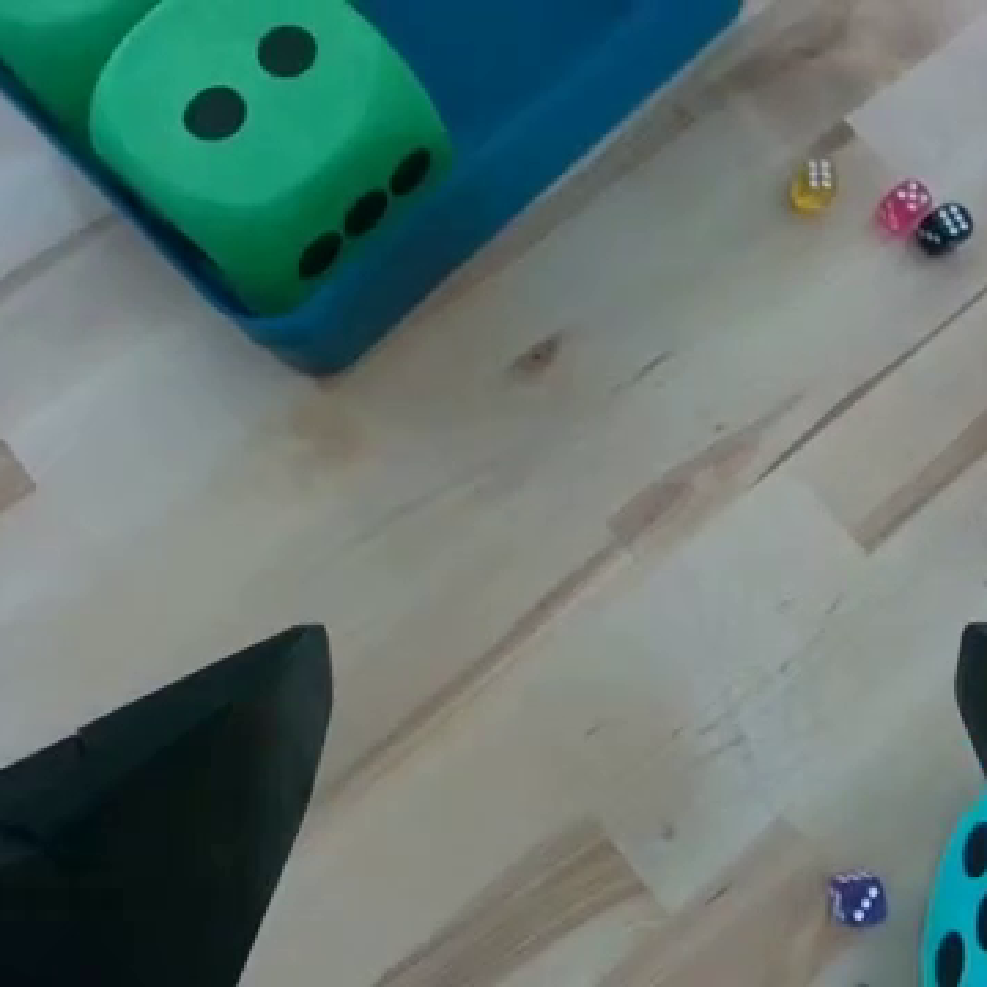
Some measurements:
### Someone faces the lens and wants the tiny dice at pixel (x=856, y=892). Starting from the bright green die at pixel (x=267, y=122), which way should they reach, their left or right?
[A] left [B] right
[A] left

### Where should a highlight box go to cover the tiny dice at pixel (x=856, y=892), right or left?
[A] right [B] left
[A] right

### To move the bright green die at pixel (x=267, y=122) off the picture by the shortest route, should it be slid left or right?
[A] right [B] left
[B] left

